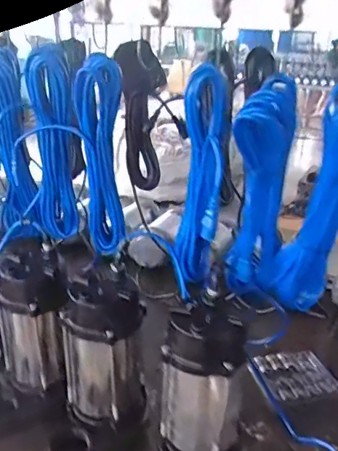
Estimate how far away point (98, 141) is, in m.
0.782
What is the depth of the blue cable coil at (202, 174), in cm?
70.7
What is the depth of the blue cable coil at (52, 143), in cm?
84.9
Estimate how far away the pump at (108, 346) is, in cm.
77.9
